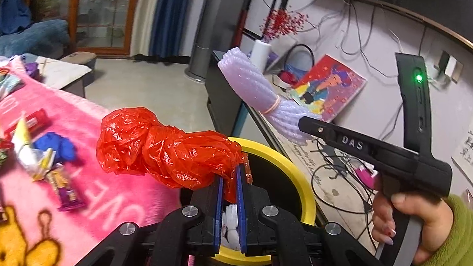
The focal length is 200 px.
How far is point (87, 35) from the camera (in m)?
1.855
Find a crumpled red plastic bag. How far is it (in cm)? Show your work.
Pixel: (165, 151)
Opposite edges: (167, 187), (181, 129)
Size in the image = sqrt((181 - 167)^2 + (187 - 129)^2) = 60 px
Physical size: about 4.2 cm
Distance from the camera = focal length * physical size / size in the image = 200 * 4.2 / 60 = 14.0 cm
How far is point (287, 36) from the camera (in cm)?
116.8
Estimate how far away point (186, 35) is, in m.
2.034
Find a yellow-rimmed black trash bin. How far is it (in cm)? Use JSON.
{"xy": [296, 172], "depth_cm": 40.1}
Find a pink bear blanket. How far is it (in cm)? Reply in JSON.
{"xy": [103, 211], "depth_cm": 18.2}
